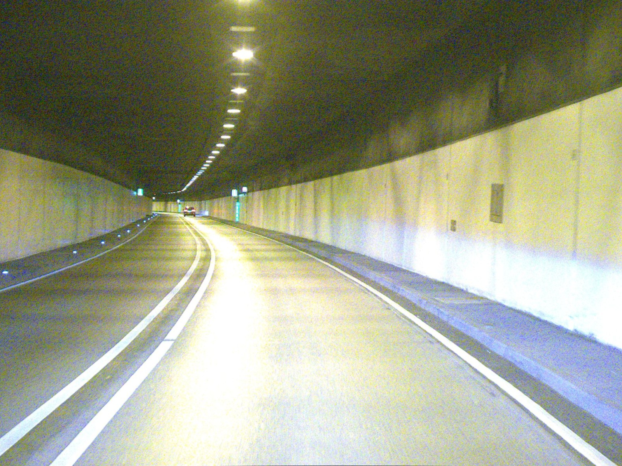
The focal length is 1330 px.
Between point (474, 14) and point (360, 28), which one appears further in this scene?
point (360, 28)

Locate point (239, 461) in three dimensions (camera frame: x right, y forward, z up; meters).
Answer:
(-0.43, 8.02, -1.37)

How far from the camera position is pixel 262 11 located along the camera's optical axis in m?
22.5

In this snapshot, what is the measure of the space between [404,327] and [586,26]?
456 cm

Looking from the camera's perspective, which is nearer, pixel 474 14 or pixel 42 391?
pixel 42 391

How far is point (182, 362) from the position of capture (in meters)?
13.2

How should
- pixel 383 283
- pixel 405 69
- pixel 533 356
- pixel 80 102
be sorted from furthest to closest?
pixel 80 102 → pixel 405 69 → pixel 383 283 → pixel 533 356

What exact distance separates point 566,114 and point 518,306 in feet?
11.4

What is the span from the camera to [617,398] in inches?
396

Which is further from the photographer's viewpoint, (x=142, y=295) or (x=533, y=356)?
(x=142, y=295)

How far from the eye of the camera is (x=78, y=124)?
146ft

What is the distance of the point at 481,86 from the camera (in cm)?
2326

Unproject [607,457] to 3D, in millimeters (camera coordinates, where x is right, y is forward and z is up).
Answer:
(1858, 8330, -1397)

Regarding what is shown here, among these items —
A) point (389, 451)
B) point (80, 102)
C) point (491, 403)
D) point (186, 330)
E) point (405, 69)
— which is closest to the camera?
point (389, 451)

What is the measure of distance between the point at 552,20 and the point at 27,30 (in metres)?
12.5

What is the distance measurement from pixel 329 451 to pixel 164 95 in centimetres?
3316

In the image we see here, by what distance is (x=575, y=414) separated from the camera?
10.0 metres

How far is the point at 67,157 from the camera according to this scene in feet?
138

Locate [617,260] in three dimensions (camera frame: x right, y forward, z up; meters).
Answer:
(3.12, 13.52, -0.28)

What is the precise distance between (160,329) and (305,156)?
53.2m

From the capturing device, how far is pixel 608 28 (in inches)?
569

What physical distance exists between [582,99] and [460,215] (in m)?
9.66

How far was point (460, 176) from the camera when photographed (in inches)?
989
